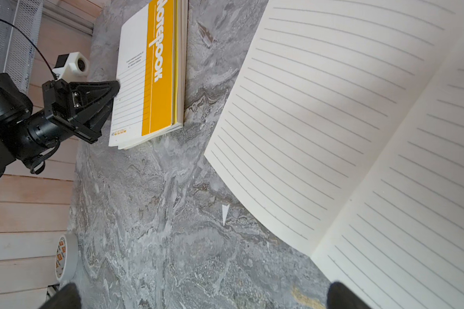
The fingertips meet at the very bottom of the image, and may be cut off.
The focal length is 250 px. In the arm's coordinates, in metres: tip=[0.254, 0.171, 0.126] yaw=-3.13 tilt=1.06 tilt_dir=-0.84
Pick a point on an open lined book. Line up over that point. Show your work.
Open lined book: pixel (407, 126)
Going straight down, the gripper lands at: (340, 268)
Error right in the picture ≈ 0.048 m
Error up in the picture ≈ 0.079 m
Picture right, in the arm's axes = (cos(yaw), sin(yaw)) = (cos(-3.13), sin(-3.13)) = (-1.000, -0.012)
Picture up, in the arm's axes = (-sin(yaw), cos(yaw)) = (0.012, -1.000)
Move = error right × picture right + error up × picture up = 0.048 × (-1.000, -0.012) + 0.079 × (0.012, -1.000) = (-0.047, -0.080) m
Goal = tip + move = (0.254, 0.171) + (-0.047, -0.080) = (0.207, 0.091) m
Length of the move = √((-0.047)² + (-0.080)²) = 0.093 m
Lined up to begin with (within 0.02 m)? 0.093 ≥ 0.02, so no
